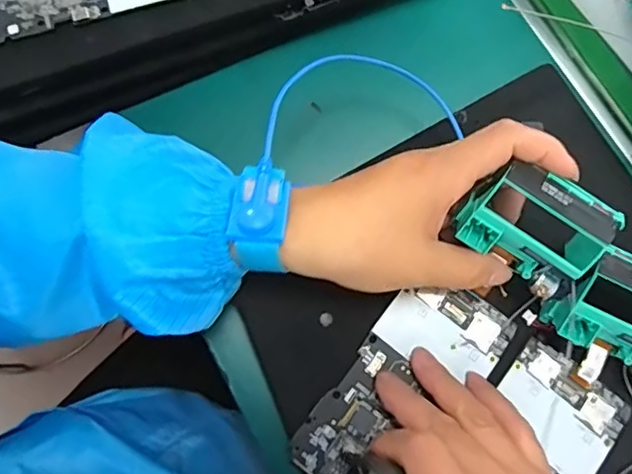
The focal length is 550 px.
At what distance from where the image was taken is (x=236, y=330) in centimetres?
34.4

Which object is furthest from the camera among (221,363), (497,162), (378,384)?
(221,363)

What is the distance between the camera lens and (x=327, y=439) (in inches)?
12.50

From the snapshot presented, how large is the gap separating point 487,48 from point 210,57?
0.635 feet

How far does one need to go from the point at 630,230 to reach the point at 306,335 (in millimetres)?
219

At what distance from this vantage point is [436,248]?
0.274 m

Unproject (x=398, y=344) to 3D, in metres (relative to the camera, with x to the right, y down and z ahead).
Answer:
(0.048, 0.059, 0.322)

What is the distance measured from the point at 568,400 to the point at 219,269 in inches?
8.18

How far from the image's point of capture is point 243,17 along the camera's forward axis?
331mm

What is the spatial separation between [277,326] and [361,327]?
5.0cm

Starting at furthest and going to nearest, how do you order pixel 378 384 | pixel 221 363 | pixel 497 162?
pixel 221 363 > pixel 378 384 > pixel 497 162

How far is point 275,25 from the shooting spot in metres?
0.351

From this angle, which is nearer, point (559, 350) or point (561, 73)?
point (559, 350)

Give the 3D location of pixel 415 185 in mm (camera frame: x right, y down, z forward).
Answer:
(48, -25, 258)

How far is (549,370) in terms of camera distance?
32.0 cm

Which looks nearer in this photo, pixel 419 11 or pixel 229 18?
pixel 229 18

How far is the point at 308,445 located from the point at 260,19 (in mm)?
250

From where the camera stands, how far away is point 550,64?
1.192 ft

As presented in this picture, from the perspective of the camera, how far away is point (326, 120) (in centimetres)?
37.1

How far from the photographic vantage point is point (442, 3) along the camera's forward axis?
1.232 feet

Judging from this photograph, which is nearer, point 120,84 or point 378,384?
point 378,384

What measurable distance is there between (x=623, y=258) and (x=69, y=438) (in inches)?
12.43

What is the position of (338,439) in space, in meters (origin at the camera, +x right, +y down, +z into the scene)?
(0.014, 0.107, 0.317)
